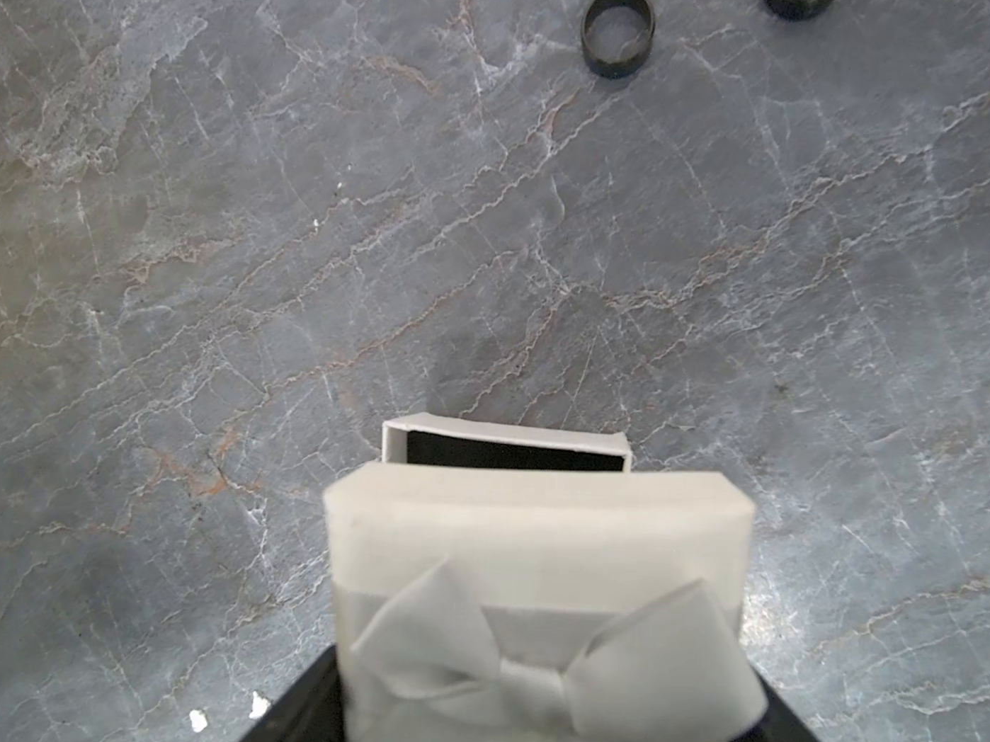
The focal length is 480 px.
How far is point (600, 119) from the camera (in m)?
0.16
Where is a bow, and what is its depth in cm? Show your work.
Position in the image: (656, 694)
Opposite edges: (399, 701), (765, 701)
Size in pixels = 765 - 399 = 366 px
Physical size ~ 5.9 cm
Distance from the camera = focal length * physical size / size in pixels = 480 * 5.9 / 366 = 7.7 cm
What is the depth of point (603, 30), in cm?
15.6
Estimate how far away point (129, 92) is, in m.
0.18
